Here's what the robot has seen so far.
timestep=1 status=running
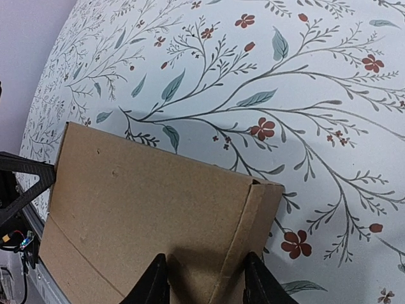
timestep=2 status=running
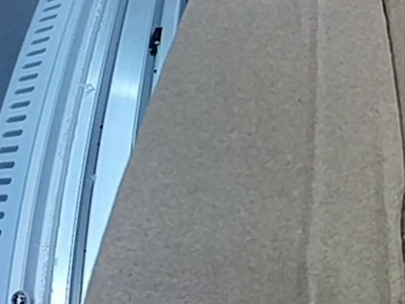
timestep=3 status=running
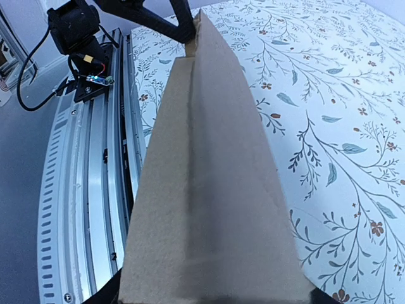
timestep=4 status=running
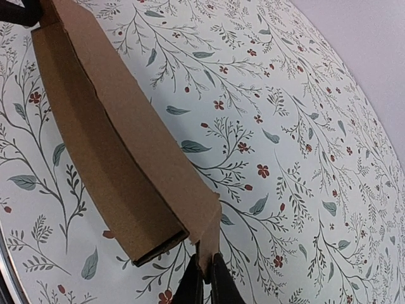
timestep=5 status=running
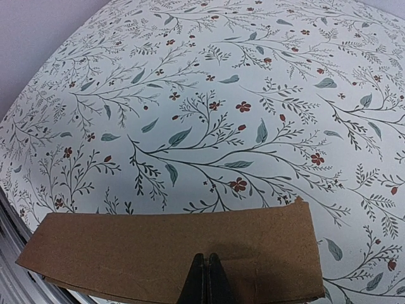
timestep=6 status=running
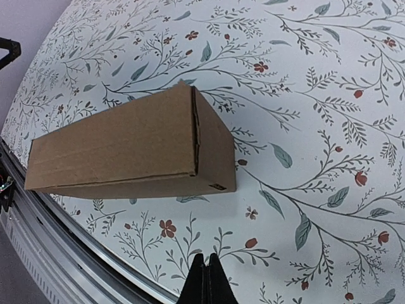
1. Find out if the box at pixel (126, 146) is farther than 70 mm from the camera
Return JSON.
{"estimate": true}
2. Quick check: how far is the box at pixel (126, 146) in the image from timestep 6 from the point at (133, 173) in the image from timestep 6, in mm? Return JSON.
{"estimate_mm": 17}
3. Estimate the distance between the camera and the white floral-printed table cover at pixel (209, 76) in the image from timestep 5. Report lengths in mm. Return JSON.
{"estimate_mm": 286}
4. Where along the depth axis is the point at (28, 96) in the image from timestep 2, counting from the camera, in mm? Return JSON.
{"estimate_mm": 267}
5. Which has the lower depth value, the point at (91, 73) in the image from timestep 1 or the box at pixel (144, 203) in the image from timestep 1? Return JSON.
{"estimate": "box at pixel (144, 203) in the image from timestep 1"}
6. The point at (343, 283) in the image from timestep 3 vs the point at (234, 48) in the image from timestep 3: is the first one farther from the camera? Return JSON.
{"estimate": false}
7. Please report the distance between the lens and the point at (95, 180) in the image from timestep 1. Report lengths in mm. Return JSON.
{"estimate_mm": 130}
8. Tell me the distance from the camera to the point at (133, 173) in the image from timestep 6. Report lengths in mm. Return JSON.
{"estimate_mm": 112}
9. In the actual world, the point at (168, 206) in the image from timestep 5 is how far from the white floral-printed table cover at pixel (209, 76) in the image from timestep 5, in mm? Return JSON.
{"estimate_mm": 180}
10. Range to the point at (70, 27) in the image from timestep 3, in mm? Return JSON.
{"estimate_mm": 264}
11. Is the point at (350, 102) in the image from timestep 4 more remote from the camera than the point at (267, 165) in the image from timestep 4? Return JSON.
{"estimate": true}
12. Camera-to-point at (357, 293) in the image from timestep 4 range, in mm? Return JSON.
{"estimate_mm": 219}
